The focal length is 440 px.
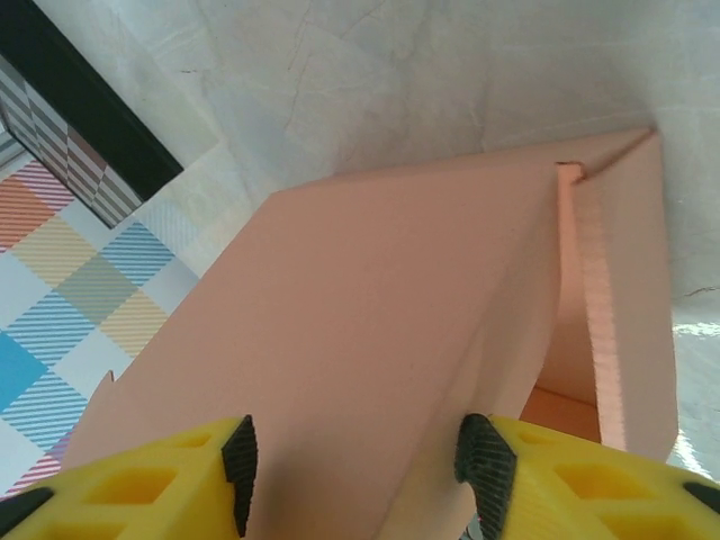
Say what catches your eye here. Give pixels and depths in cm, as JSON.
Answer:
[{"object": "lid panel", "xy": [371, 293], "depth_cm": 11.8}]

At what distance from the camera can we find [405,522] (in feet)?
0.271

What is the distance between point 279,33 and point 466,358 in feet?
0.503

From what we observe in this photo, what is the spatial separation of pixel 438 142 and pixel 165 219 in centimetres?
48.9

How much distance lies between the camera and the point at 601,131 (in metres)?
0.123

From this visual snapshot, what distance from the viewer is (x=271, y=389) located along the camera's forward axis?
4.55 inches

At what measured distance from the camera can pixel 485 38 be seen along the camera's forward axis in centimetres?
12.5

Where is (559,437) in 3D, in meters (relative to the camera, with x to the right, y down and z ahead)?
(0.036, 0.029, 0.076)

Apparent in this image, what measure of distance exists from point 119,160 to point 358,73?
0.264 m

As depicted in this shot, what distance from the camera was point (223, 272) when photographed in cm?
18.3

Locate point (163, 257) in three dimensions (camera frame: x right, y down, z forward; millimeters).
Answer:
(-332, -25, 766)

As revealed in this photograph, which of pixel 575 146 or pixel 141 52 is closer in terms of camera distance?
pixel 575 146

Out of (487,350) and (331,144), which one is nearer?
(487,350)

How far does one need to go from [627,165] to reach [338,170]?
0.471ft

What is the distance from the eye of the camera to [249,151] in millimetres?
273

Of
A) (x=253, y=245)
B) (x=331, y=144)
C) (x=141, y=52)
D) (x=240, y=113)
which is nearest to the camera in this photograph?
(x=253, y=245)

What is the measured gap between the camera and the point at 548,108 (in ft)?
0.421

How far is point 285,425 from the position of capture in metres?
0.105
